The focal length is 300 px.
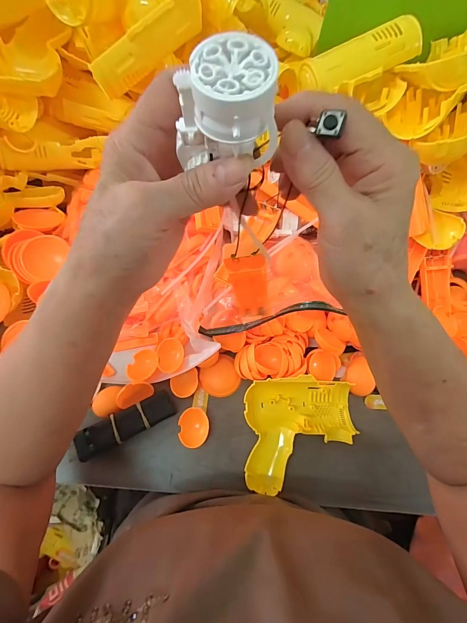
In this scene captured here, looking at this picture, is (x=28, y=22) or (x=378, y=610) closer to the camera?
(x=378, y=610)

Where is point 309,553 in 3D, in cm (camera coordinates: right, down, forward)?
(5.3, 16.7, 20.8)

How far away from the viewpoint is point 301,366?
374 mm

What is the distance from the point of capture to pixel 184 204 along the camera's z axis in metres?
0.147

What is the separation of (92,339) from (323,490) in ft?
0.986

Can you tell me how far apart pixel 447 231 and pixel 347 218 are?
0.951 feet

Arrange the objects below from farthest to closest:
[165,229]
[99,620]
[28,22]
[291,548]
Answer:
[28,22], [291,548], [99,620], [165,229]

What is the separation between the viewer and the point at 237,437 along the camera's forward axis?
0.358m

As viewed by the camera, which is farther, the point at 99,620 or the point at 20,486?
the point at 20,486

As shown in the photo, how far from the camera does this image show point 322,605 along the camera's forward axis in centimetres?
17.7

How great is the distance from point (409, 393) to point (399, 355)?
0.118ft

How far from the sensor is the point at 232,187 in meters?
0.146

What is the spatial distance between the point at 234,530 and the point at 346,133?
0.264 metres

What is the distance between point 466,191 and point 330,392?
0.963 ft

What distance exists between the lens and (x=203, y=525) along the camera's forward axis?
229mm

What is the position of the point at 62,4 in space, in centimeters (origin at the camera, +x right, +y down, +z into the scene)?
(-16.7, -29.8, 29.3)

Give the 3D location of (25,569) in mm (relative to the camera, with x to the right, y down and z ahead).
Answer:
(-137, 170, 198)

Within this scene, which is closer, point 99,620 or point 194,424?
point 99,620

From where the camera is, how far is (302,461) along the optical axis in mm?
339

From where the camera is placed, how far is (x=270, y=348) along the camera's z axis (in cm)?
37.9

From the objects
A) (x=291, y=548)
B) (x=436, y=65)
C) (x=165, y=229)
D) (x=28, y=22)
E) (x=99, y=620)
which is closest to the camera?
(x=165, y=229)

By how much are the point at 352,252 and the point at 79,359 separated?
0.171 meters

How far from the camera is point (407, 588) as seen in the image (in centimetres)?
18.9
